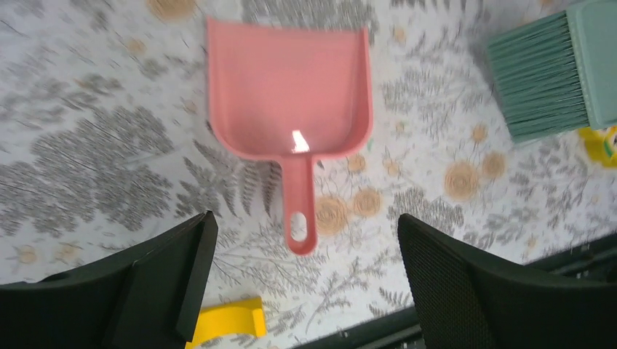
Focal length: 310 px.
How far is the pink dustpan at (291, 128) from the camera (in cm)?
27.9
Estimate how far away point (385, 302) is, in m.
0.313
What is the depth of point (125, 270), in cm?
7.9
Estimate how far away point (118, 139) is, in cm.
26.5
